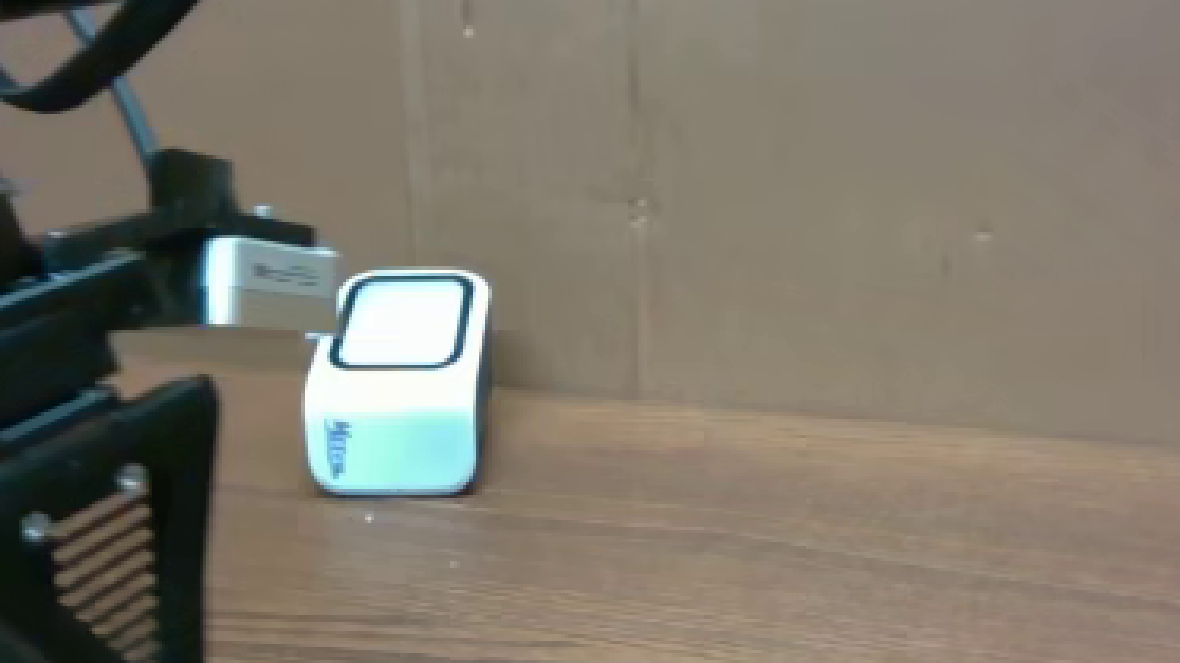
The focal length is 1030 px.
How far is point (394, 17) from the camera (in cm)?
60.8
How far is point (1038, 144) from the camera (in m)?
0.538
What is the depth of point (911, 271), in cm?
58.3
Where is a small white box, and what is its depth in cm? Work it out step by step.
Location: (401, 363)
Edges: (309, 382), (490, 382)
Apparent size = 490 - 309 = 181 px
Real size ≈ 9.4 cm
Depth = focal length * real size / apparent size = 1030 * 9.4 / 181 = 53.5 cm
